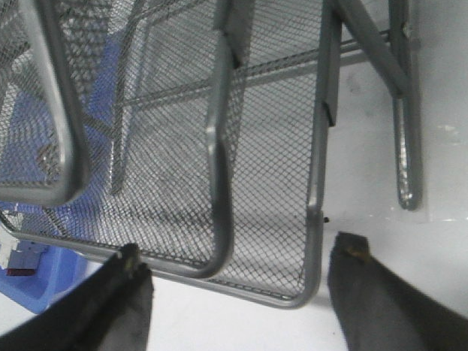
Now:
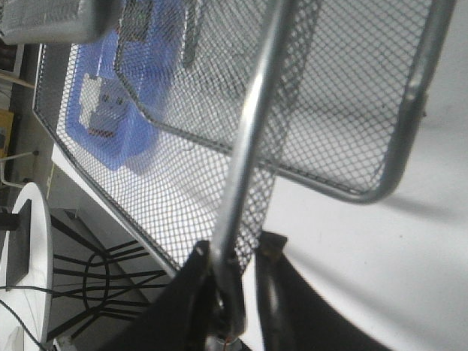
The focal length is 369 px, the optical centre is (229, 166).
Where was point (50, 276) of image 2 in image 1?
out of view
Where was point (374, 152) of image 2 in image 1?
[295, 259]
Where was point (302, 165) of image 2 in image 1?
[238, 279]
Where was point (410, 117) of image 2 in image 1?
[314, 230]
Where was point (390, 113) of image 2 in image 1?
[300, 224]
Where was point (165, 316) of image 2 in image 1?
on the gripper
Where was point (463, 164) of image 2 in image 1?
hidden
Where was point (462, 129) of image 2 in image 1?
[357, 231]
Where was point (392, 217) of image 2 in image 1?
[322, 316]
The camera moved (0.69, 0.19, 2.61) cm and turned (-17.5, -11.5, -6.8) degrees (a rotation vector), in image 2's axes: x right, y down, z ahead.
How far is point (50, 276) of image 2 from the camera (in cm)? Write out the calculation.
In image 1: out of view, so can't triangulate
Estimated depth ≈ 88.0 cm
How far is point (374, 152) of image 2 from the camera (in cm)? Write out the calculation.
In image 1: (295, 259)
Lens distortion: small
Without the rotation = (295, 259) rotated by (17.5, 11.5, 6.8) degrees = (367, 158)
Disparity in x = 367 − 374 = -7 px, too small to triangulate
Estimated depth ≈ 19.7 cm
